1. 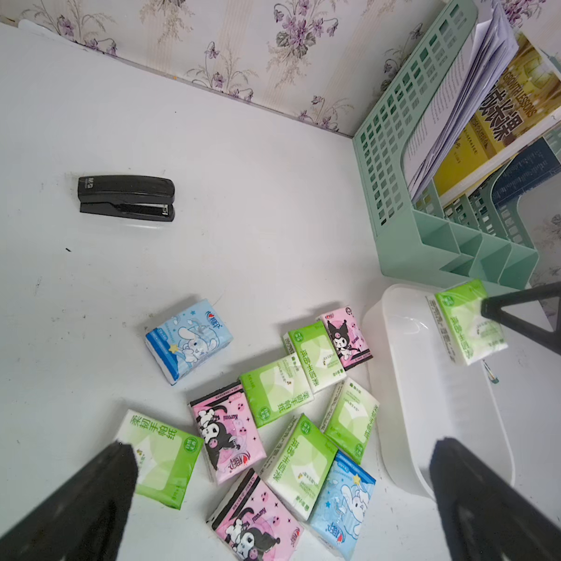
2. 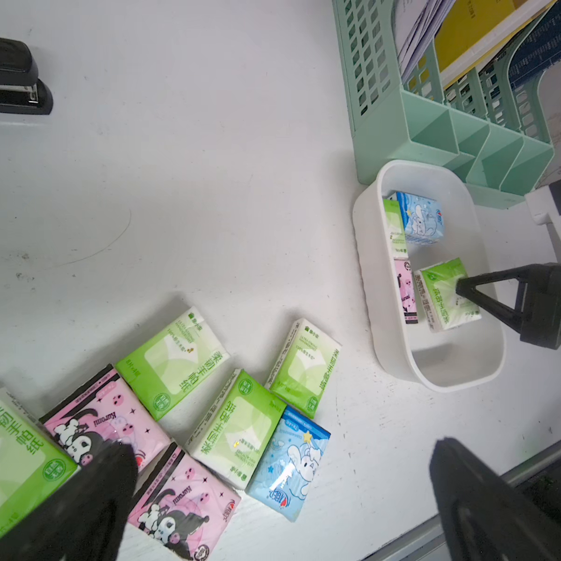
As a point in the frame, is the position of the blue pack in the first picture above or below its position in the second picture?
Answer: above
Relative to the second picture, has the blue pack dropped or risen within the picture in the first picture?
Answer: risen
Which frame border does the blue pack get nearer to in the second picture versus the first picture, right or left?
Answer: right
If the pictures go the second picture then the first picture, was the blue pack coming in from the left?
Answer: no
